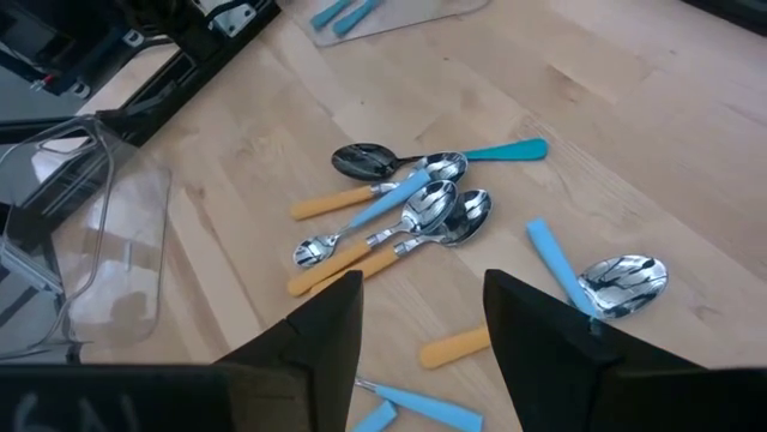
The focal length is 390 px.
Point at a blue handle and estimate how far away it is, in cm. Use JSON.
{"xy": [525, 150], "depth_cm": 34.6}
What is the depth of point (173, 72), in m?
0.55
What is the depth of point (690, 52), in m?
0.33
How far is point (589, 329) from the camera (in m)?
0.07
